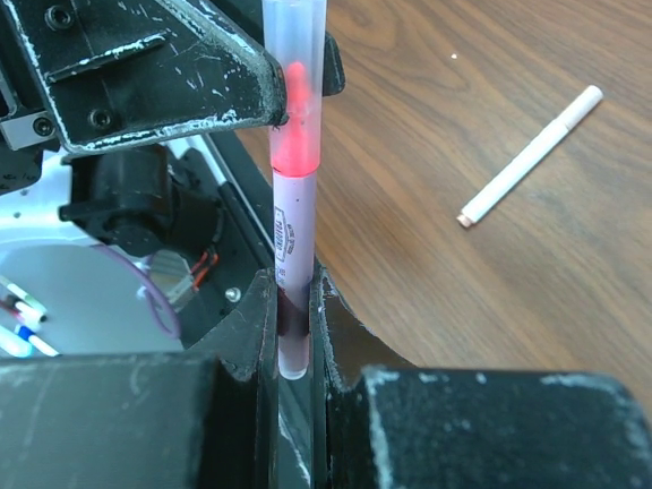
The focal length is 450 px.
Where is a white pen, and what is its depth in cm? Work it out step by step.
Location: (563, 125)
Endpoints: (461, 223), (599, 88)
Apparent span = sqrt((599 - 461)**2 + (223 - 88)**2) = 193 px
Actual span ~ 12.4 cm
Distance = focal length * actual span / apparent span = 450 * 12.4 / 193 = 28.9 cm
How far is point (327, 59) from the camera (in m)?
0.100
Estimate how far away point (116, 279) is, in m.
0.521
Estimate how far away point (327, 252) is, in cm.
38.0
